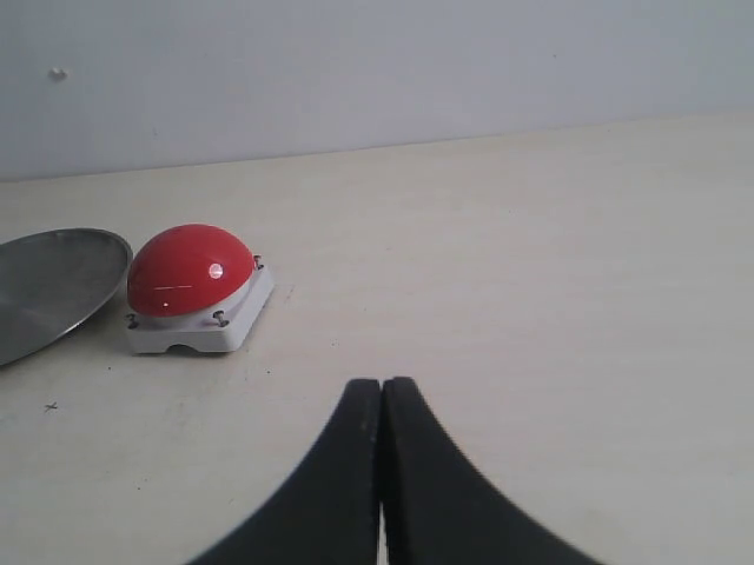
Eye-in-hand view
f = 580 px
Question: Judging by the image, how wide do you think the red button at pixel (187,270) is?
Answer: ~10.6 cm.

Question: How far from the camera would you say the plate at pixel (53,290) is?
Answer: ~51.7 cm.

Question: Need depth of the red button at pixel (187,270) from the camera.
Answer: ~40.4 cm.

